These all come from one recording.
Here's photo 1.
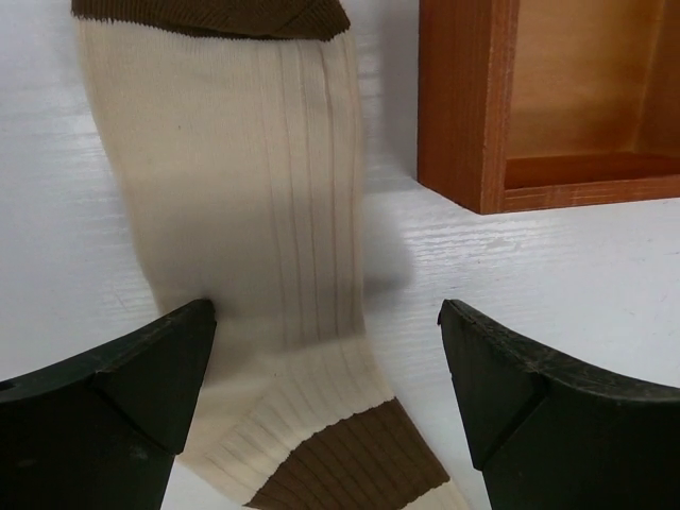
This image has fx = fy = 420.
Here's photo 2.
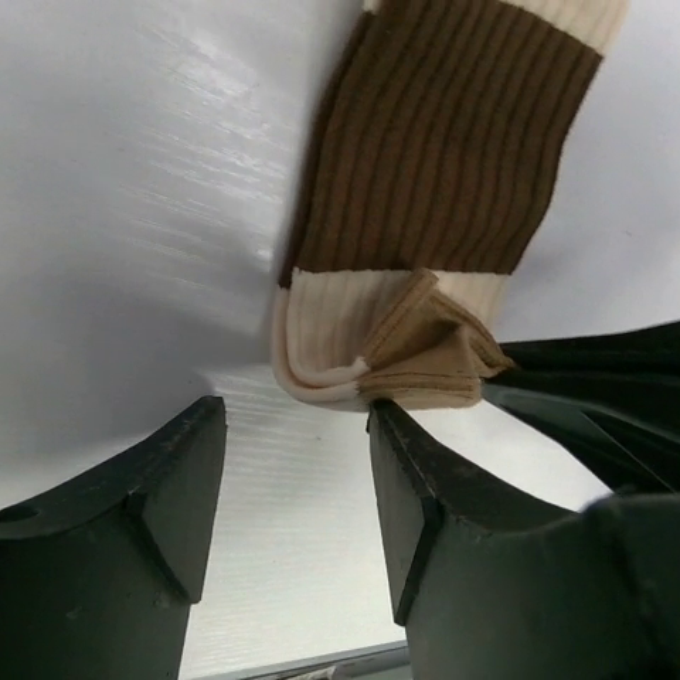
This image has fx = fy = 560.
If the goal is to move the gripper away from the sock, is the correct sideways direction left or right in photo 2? left
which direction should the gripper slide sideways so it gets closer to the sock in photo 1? left
